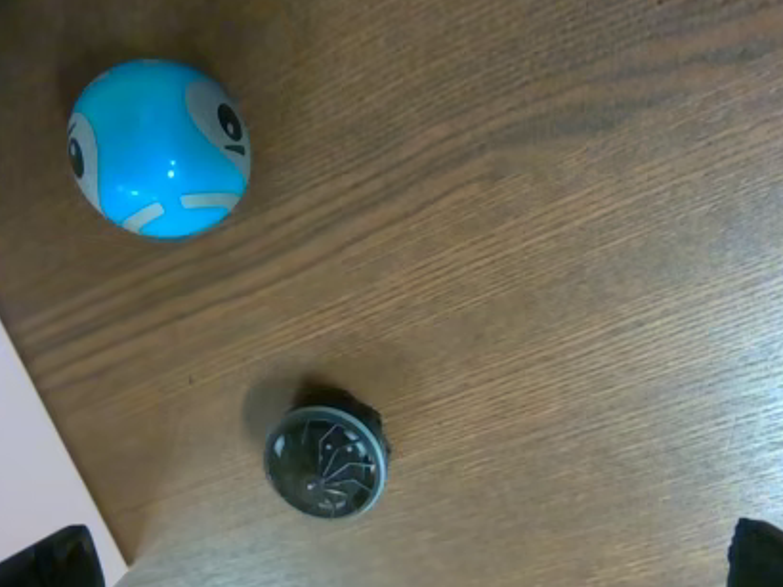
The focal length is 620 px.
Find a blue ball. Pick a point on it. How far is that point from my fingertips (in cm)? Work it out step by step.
Where the fingertips would meet: at (396, 560), depth ~ 9.5 cm
Blue ball: at (159, 136), depth ~ 19.5 cm
Forward = object depth - fingertip depth = 19.5 - 9.5 = 10.0 cm
Right of the fingertips ~ -7.5 cm
Down from the fingertips ~ -9.7 cm
Straight-line distance = sqrt(forward**2 + right**2 + down**2) = sqrt(10.0**2 + (-7.5)**2 + (-9.7)**2) = 15.8 cm
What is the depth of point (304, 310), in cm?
26.3
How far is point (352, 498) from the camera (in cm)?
25.8
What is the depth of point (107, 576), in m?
0.304
